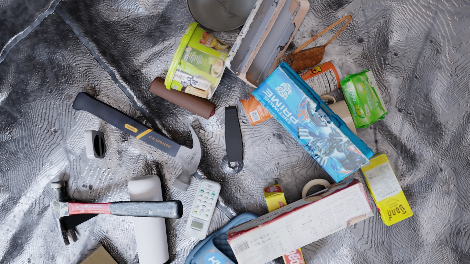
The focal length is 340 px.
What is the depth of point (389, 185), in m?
0.72
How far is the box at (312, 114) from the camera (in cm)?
64.0
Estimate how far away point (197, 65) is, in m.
0.64
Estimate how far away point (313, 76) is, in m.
0.68
